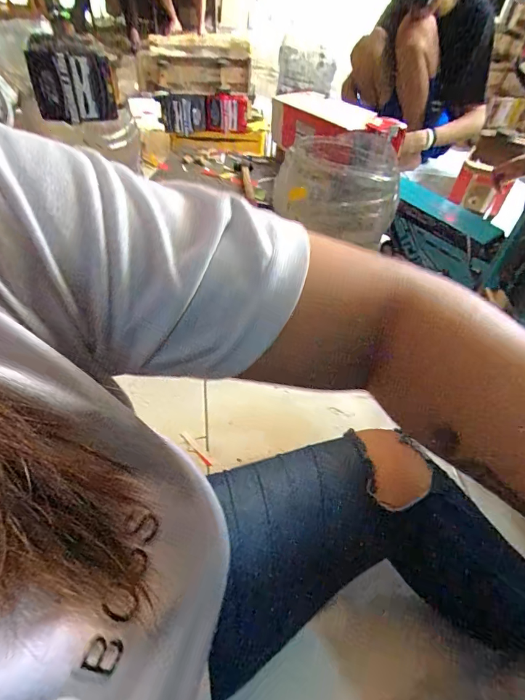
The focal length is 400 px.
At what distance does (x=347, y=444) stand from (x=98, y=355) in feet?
1.175

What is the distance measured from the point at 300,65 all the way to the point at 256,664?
178.7 centimetres

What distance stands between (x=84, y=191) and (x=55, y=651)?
6.81 inches

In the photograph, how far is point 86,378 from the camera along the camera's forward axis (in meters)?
0.166

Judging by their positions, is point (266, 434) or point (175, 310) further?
point (266, 434)

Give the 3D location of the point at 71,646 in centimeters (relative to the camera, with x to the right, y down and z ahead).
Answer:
(-7.2, 11.2, 14.9)

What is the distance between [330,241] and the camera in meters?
0.215

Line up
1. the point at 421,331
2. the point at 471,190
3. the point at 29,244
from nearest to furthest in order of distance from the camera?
the point at 29,244
the point at 421,331
the point at 471,190

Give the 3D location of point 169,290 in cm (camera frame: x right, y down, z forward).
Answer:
(-4.0, -2.5, 17.0)

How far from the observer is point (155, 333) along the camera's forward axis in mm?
177

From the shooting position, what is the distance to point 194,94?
1295 millimetres

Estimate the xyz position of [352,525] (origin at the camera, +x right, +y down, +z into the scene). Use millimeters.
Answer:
(98, 190, 429)

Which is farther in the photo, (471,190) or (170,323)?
(471,190)

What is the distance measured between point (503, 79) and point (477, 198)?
676 millimetres

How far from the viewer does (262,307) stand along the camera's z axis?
17.7 centimetres

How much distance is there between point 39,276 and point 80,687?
15.6 cm

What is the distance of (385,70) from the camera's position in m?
1.372

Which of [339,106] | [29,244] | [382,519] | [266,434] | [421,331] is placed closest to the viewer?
[29,244]

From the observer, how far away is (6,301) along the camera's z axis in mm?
142

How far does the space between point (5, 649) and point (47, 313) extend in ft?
0.389

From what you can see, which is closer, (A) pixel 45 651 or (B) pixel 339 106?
(A) pixel 45 651

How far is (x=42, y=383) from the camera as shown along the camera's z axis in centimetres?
15.3

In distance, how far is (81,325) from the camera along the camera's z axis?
164 millimetres
